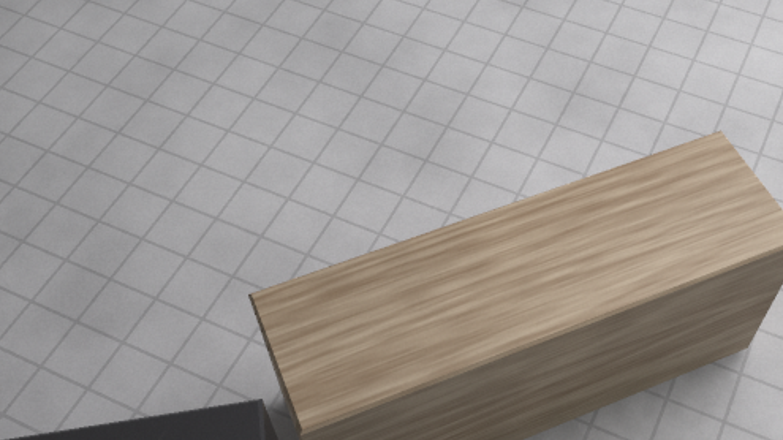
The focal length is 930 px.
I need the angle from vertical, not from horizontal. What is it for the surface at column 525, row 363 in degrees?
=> 0 degrees
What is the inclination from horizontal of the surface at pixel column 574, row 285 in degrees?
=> 0 degrees
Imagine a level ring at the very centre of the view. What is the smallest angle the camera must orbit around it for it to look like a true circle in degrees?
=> 37 degrees
